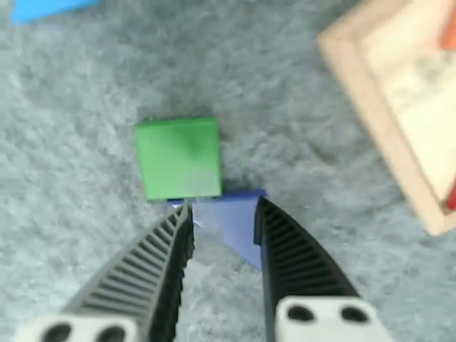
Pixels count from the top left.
is the green square thinner than 1.8 cm across
Write 1 for yes and 0 for no. 0
Tell me which of the blue triangle at 24,11 and the wooden tray is more distant from the lens. The wooden tray
